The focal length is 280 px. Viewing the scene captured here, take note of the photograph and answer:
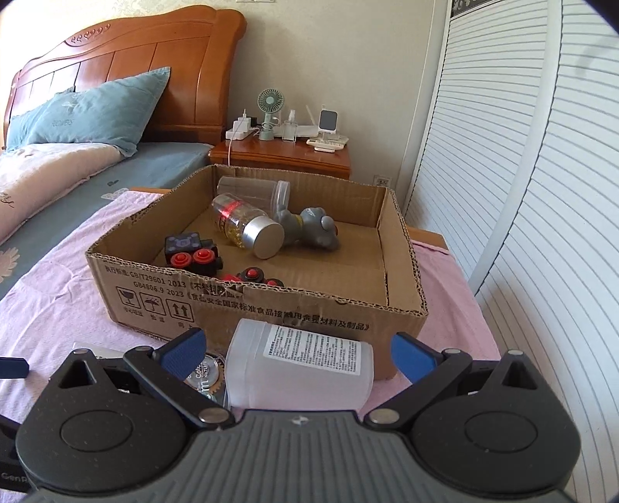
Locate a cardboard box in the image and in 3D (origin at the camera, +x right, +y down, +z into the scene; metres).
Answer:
[271, 306], at (-0.017, 0.025, 0.174)

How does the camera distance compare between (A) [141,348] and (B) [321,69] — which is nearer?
(A) [141,348]

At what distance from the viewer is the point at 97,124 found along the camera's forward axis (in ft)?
2.497

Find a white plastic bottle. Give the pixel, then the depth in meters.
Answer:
(302, 372), 0.149 meters

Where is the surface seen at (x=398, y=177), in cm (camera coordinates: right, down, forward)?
(46.9, -41.9, 127.1)

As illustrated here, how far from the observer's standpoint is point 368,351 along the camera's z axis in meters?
0.164

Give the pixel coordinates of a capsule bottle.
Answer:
(248, 228)

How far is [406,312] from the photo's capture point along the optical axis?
0.539 ft

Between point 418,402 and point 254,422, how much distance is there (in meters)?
0.039

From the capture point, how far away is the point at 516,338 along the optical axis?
402 mm

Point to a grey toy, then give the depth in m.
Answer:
(313, 232), 0.308 m

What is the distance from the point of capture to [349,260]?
318mm

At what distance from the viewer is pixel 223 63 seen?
88.1cm

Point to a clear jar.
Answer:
[252,194]

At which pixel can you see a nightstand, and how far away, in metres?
[286, 159], 0.879 metres

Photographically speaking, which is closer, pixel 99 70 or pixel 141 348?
pixel 141 348

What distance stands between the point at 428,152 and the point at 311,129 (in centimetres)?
49.9

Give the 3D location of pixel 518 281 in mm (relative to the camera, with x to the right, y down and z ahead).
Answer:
(410, 30, 426)

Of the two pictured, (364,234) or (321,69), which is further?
(321,69)

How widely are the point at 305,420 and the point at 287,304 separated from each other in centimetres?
11.6

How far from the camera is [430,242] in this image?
16.25 inches

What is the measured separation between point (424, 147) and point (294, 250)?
1.069 m

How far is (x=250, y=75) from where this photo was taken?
1.040 meters
